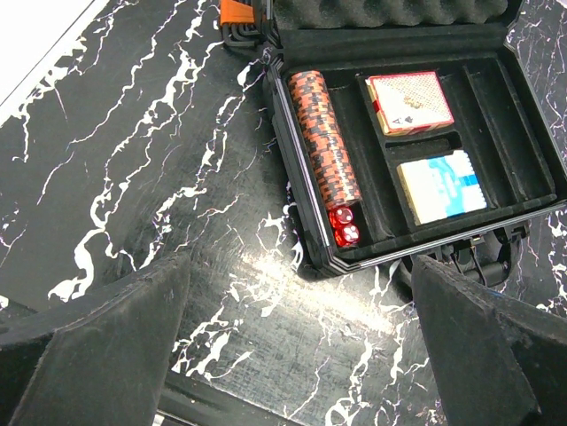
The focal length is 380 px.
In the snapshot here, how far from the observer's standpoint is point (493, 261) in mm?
422

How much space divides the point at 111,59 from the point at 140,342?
34.6 centimetres

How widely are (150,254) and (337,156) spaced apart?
0.188 m

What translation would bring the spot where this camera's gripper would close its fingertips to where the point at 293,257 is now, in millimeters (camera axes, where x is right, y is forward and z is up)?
(4, 219, -24)

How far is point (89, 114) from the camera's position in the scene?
35.6 cm

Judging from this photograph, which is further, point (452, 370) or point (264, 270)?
point (264, 270)

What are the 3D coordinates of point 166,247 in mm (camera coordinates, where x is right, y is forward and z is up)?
(-102, 343, -30)

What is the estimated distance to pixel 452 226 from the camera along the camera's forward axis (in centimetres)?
37.2

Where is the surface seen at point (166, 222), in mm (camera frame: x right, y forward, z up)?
(-104, 348, -8)

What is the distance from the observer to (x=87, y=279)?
321mm

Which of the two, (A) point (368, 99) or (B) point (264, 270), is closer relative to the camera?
(B) point (264, 270)

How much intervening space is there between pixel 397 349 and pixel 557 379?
13.10 inches

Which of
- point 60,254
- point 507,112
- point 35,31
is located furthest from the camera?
point 507,112

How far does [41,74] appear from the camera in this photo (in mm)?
355

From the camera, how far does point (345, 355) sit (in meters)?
0.356

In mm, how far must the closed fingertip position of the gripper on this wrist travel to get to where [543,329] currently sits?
89

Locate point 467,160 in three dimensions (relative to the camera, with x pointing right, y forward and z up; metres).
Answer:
(0.203, 0.410, 0.058)

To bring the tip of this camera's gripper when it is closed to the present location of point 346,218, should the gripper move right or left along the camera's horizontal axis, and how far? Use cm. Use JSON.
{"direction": "right", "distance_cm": 5.5}

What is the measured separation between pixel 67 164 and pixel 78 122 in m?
0.041

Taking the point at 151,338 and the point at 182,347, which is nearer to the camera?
the point at 151,338

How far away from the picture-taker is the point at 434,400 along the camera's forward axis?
36.6cm

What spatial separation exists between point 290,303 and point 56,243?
0.204 meters

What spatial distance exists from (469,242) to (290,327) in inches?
7.66

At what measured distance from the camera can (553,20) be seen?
1.868 ft

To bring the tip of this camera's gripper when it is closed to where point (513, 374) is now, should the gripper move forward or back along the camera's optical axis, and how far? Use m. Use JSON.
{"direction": "back", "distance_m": 0.074}

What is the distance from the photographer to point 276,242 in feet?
1.208

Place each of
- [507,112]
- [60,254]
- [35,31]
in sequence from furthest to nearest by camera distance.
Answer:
1. [507,112]
2. [35,31]
3. [60,254]
